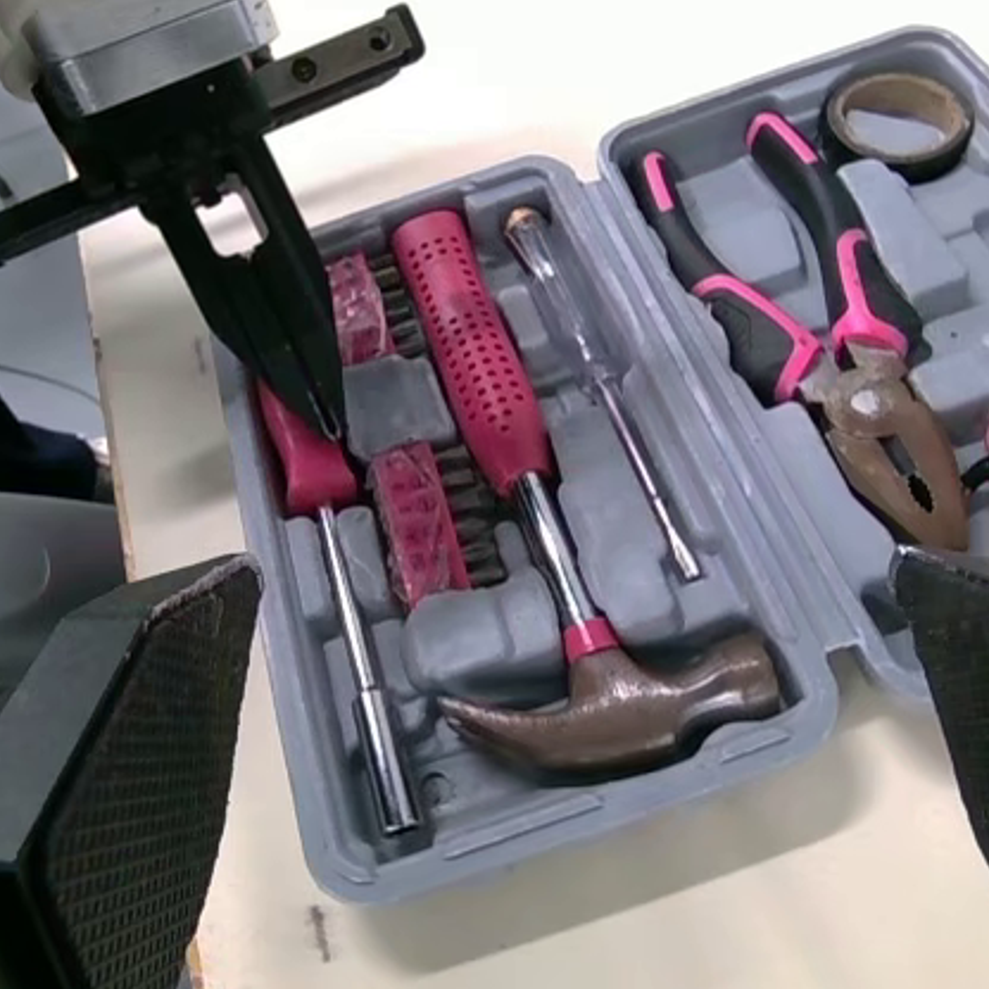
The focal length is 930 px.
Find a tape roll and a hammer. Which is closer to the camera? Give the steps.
Tape roll: pixel (904, 120), depth ≈ 28.6 cm
Hammer: pixel (628, 719), depth ≈ 20.7 cm
Depths: 20.7 < 28.6
Closer to the camera: hammer
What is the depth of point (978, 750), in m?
0.087
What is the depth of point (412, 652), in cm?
22.4
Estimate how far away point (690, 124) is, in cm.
29.1
